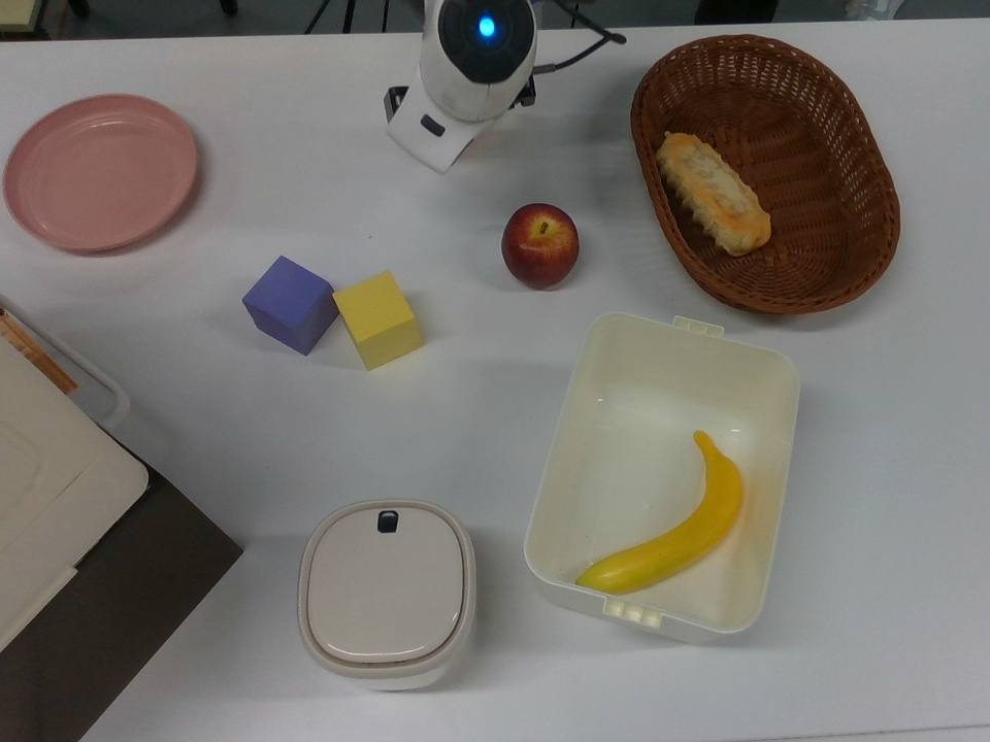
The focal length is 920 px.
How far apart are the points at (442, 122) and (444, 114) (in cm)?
0.7
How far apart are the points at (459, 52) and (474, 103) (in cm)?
6.8
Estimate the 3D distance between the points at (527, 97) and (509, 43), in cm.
25.0
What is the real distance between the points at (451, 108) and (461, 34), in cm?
12.5
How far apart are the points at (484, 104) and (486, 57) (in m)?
0.064
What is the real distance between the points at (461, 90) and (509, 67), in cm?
4.5
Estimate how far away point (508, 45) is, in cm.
66.0
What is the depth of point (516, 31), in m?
0.658
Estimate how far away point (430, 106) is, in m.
0.791
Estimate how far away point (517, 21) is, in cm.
65.6
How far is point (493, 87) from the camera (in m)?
0.681
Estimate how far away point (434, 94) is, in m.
0.773
